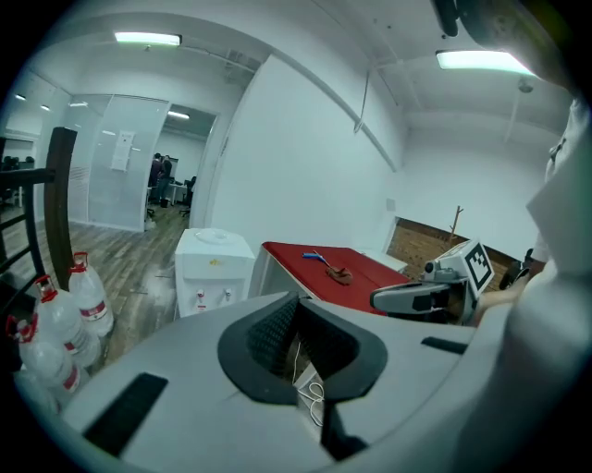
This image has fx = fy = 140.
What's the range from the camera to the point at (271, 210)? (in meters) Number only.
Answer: 0.991
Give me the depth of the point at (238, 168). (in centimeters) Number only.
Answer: 77.3
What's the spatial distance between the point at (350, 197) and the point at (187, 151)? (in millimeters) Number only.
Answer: 5563
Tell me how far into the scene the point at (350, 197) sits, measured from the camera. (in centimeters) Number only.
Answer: 145.1
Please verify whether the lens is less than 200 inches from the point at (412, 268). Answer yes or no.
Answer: yes
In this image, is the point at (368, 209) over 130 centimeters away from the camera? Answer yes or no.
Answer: yes
